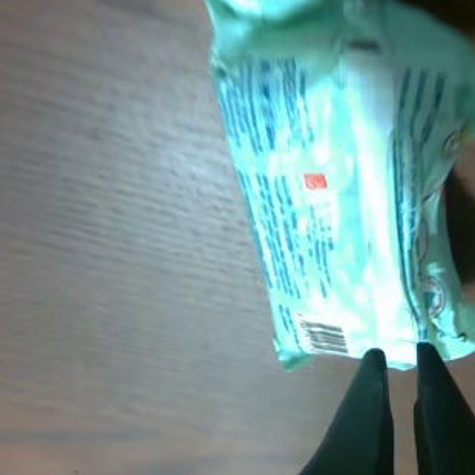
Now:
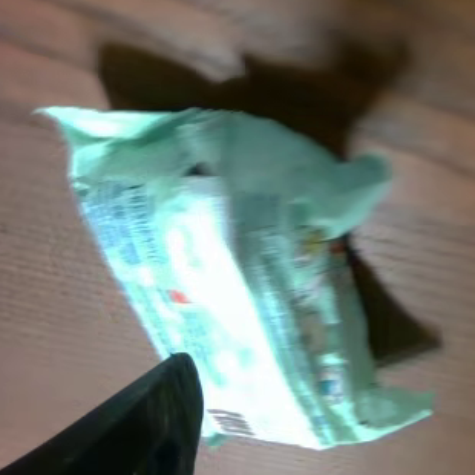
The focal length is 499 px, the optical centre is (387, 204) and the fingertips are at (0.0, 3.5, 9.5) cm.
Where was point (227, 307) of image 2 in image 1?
[364, 195]
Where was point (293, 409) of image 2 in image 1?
[402, 320]
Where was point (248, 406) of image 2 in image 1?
[349, 318]
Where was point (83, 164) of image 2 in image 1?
[224, 42]
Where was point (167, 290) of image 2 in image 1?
[304, 175]
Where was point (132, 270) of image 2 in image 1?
[260, 159]
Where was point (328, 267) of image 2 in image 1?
[452, 168]
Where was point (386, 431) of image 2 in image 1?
out of view
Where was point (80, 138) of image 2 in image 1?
[220, 14]
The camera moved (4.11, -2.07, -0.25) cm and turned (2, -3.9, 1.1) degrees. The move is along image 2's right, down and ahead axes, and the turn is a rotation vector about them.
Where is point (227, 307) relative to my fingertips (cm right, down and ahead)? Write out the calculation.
In image 1: (364, 195)
Lens distortion: small
With the camera's turn undone = (364, 195) rotated by (-2, 3.9, -1.1) degrees = (398, 213)
Disparity in x = 398 − 227 = 171 px
Pixels from centre = 398 − 387 = 11 px
Depth = (focal length × move right − pixels from centre × move ahead) ÷ disparity = (499 × 4.11 − 11 × (-0.25)) ÷ 171 = (2050.89 − (-2.75)) ÷ 171 = 2053.64 ÷ 171 = 12.0 cm
Right of the camera = (x − centre x) × depth ÷ focal length = (227 − 387) × 12.0 ÷ 499 = -3.8 cm
Down from the camera = (y − centre y) × depth ÷ focal length = (307 − 204) × 12.0 ÷ 499 = 2.5 cm
From the fingertips = (right, down, depth) − fingertips = (-3.8, 2.5, 12.0) − (0.0, 3.5, 9.5) = (-3.8, -1.0, 2.5) cm
If I closed now, would that point be between the fingertips? no
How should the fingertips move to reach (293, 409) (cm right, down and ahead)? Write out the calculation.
In image 1: (402, 320)
Lens distortion: small
With the camera's turn undone = (402, 320) rotated by (-2, 3.9, -1.1) degrees = (439, 338)
Disparity in x = 439 − 293 = 146 px
Pixels from centre = 439 − 387 = 52 px
Depth = (focal length × move right − pixels from centre × move ahead) ÷ disparity = (499 × 4.11 − 52 × (-0.25)) ÷ 146 = (2050.89 − (-13)) ÷ 146 = 2063.89 ÷ 146 = 14.1 cm
Right of the camera = (x − centre x) × depth ÷ focal length = (293 − 387) × 14.1 ÷ 499 = -2.7 cm
Down from the camera = (y − centre y) × depth ÷ focal length = (409 − 204) × 14.1 ÷ 499 = 5.8 cm
From the fingertips = (right, down, depth) − fingertips = (-2.7, 5.8, 14.1) − (0.0, 3.5, 9.5) = (-2.7, 2.3, 4.6) cm
If I closed now, would that point be between the fingertips? no
